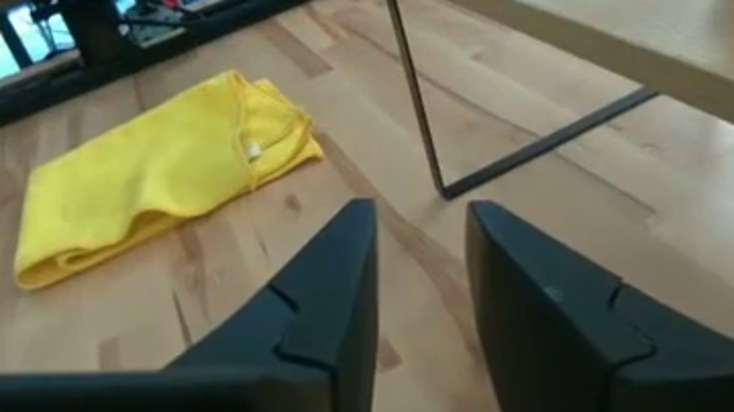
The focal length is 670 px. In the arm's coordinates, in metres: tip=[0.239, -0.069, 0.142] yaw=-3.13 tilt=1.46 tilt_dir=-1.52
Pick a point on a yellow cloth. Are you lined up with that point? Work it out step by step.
Yellow cloth: pixel (221, 139)
Where the gripper would land if it went straight down: below the image
Gap right in the image ≈ -0.166 m
Gap up in the image ≈ 0.337 m
Image right, in the arm's axes = (cos(yaw), sin(yaw)) = (cos(-3.13), sin(-3.13)) = (-1.000, -0.012)
Image up, in the arm's axes = (-sin(yaw), cos(yaw)) = (0.012, -1.000)
Move = gap right × image right + gap up × image up = -0.166 × (-1.000, -0.012) + 0.337 × (0.012, -1.000) = (0.170, -0.335) m
New position = tip + move = (0.239, -0.069) + (0.170, -0.335) = (0.409, -0.404) m
Distance to move = √(0.170² + (-0.335)²) = 0.376 m
Lined up (within 0.02 m)? 0.376 ≥ 0.02, so no
